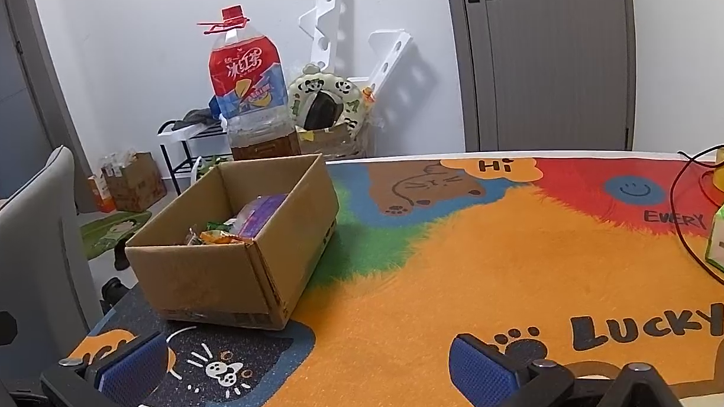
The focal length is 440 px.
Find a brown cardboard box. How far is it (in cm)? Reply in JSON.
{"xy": [235, 284], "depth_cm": 38.8}
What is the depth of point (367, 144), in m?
2.016
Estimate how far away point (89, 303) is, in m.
0.793
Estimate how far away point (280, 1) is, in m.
1.959
